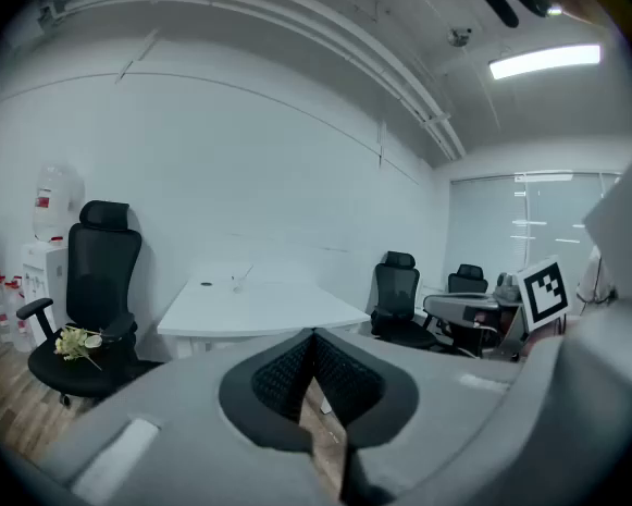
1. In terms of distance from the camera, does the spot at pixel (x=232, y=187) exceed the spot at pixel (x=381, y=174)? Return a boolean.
false
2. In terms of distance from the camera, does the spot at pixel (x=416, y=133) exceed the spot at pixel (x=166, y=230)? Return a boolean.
true
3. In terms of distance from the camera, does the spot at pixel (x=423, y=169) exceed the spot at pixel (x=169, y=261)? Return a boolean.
true
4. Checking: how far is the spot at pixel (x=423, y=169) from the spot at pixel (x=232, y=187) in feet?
roughly 8.7 feet
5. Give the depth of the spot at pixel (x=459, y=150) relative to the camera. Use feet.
roughly 5.5 feet
